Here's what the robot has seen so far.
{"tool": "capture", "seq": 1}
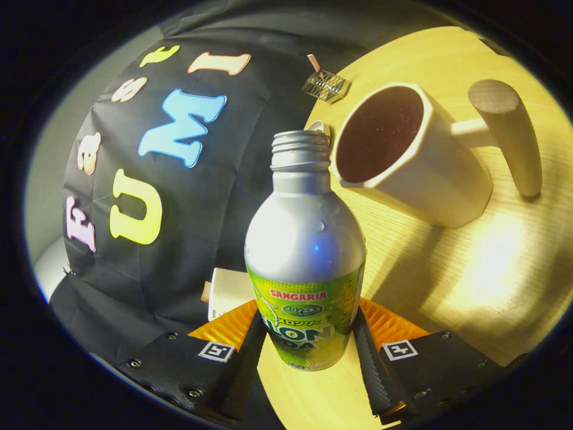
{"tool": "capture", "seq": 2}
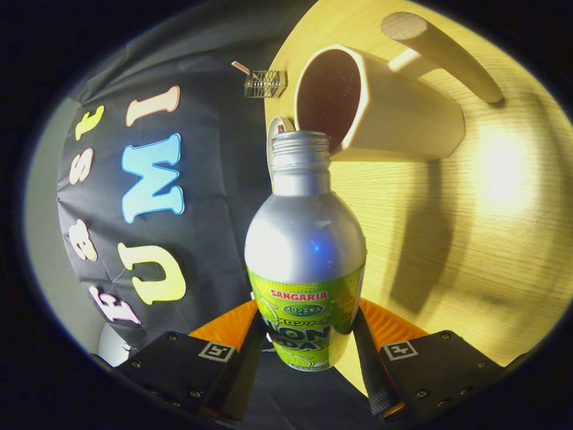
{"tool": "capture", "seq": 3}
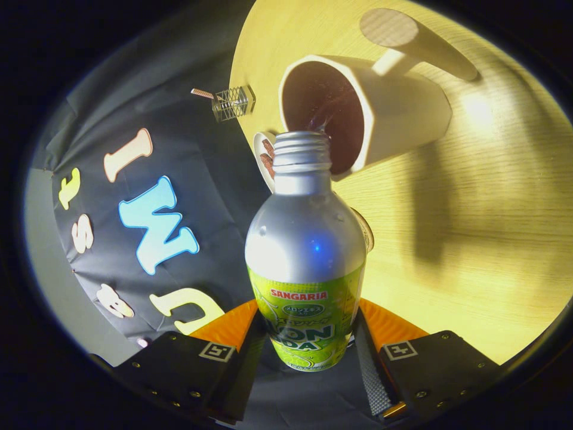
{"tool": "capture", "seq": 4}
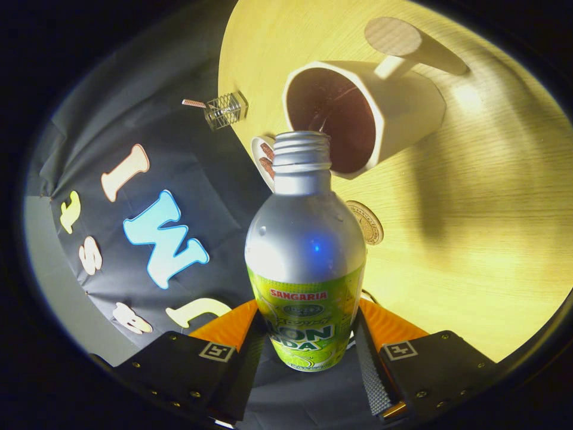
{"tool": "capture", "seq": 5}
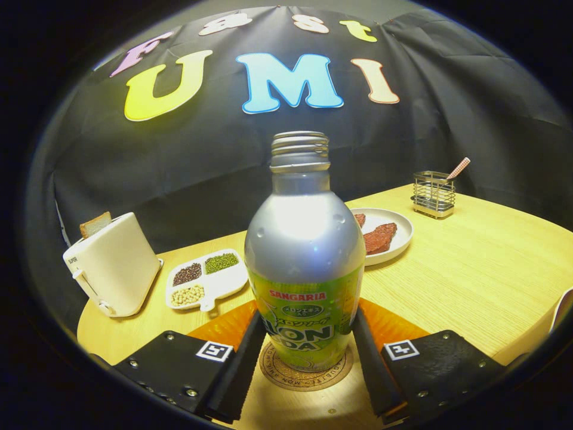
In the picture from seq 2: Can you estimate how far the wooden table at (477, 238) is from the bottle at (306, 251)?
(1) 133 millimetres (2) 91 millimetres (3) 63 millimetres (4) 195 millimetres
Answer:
(1) 133 millimetres
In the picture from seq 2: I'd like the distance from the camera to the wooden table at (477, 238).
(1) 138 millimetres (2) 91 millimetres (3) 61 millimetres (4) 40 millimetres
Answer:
(2) 91 millimetres
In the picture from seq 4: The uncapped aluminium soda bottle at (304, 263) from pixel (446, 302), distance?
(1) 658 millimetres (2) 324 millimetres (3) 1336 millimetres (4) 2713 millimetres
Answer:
(2) 324 millimetres
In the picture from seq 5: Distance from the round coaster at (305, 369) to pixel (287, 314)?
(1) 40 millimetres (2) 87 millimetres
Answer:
(2) 87 millimetres
